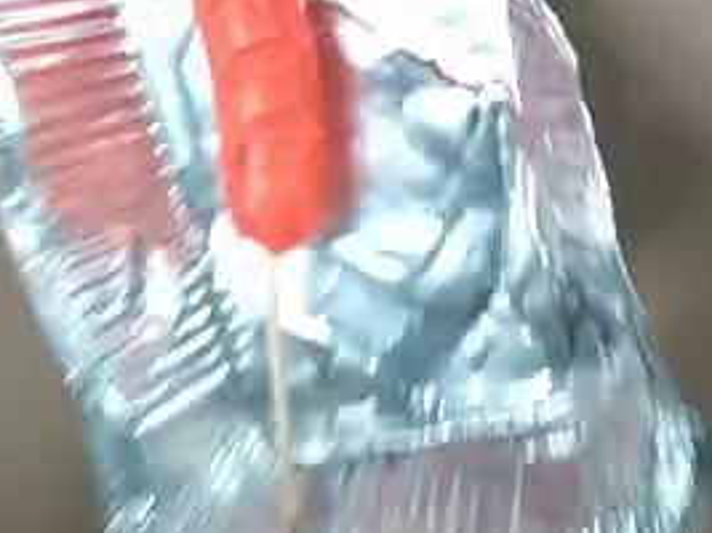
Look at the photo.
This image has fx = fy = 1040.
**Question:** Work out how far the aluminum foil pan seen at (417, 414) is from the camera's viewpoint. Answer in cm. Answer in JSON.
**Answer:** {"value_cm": 28.4}

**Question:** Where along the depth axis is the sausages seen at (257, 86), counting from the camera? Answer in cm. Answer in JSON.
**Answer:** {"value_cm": 26.6}

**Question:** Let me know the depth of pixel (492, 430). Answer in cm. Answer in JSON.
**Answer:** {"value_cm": 27.4}

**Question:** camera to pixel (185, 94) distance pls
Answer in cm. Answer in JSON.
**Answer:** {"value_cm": 28.3}

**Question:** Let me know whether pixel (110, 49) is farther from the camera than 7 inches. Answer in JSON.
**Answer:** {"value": true}

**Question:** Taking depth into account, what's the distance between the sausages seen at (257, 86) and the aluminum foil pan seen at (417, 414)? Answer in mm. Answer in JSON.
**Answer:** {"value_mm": 97}

